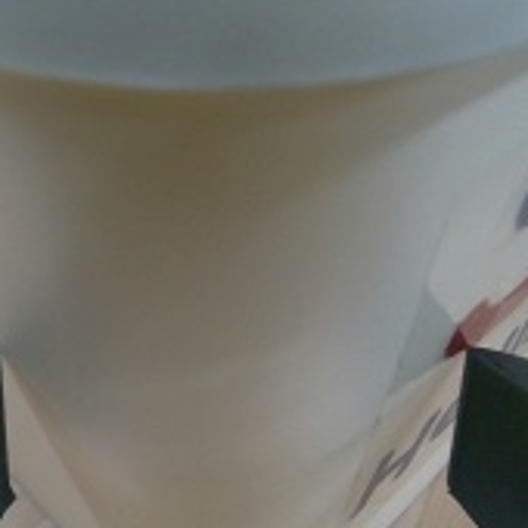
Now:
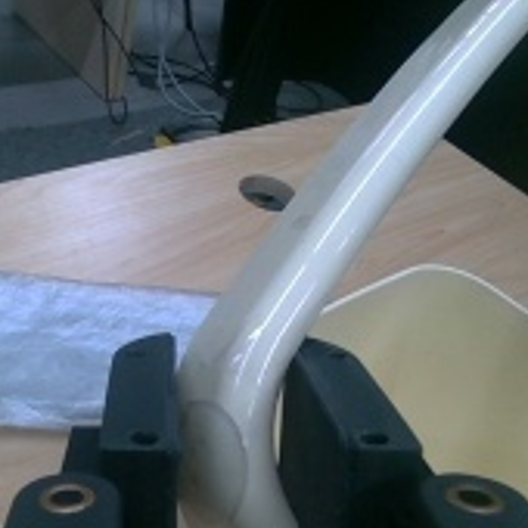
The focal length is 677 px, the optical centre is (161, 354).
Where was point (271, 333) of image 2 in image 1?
moved
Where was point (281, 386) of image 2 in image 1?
on the gripper
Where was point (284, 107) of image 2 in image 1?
out of view
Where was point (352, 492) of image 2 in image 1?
on the gripper
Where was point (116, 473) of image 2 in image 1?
on the gripper
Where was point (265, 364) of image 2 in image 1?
moved
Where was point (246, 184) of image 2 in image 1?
out of view
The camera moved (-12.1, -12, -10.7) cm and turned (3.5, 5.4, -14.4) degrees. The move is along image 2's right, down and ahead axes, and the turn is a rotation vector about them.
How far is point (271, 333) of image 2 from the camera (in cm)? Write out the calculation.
Match in image 1: it moved, so can't triangulate
Depth by eye ≈ 9.4 cm
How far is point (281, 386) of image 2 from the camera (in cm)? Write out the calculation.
Match in image 1: it moves with the camera, so can't triangulate
Depth by eye ≈ 9.6 cm
